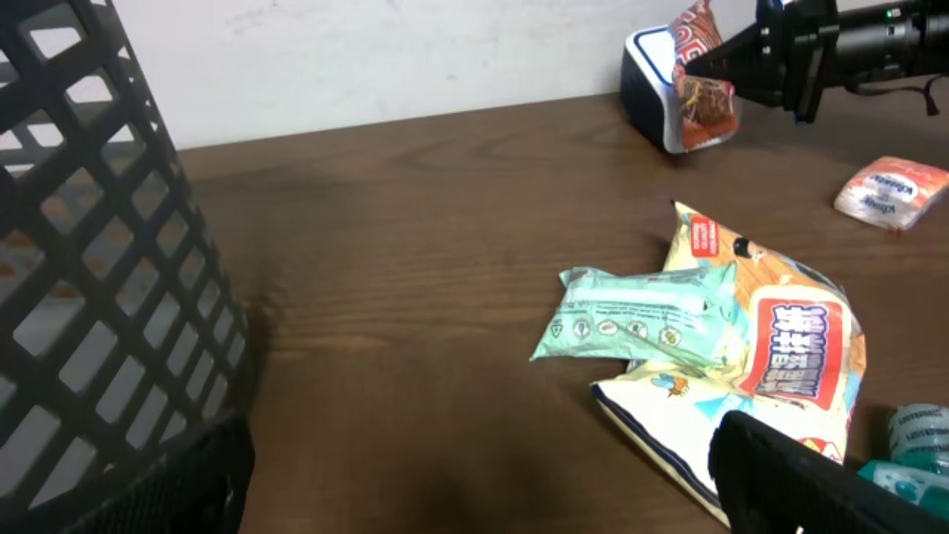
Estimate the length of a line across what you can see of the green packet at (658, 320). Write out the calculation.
Physical size ≈ 10.9 cm
Edges: (549, 323), (736, 318)
Apparent size = √((736 - 549)² + (323 - 318)²) = 187 px
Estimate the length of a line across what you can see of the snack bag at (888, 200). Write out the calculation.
Physical size ≈ 5.8 cm
Edges: (882, 227), (900, 158)
Apparent size = √((900 - 882)² + (227 - 158)²) = 71 px
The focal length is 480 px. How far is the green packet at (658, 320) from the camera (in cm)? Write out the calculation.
Depth = focal length · physical size / apparent size = 480 · 10.9 / 187 = 28.0 cm
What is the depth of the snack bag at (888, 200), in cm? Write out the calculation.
Depth = focal length · physical size / apparent size = 480 · 5.8 / 71 = 39.2 cm
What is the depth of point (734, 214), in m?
0.42
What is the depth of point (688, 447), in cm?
22.7
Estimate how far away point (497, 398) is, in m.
0.31
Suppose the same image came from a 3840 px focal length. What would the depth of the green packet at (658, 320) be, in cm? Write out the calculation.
Depth = focal length · physical size / apparent size = 3840 · 10.9 / 187 = 223.8 cm
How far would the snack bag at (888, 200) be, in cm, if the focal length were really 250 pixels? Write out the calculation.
Depth = focal length · physical size / apparent size = 250 · 5.8 / 71 = 20.4 cm
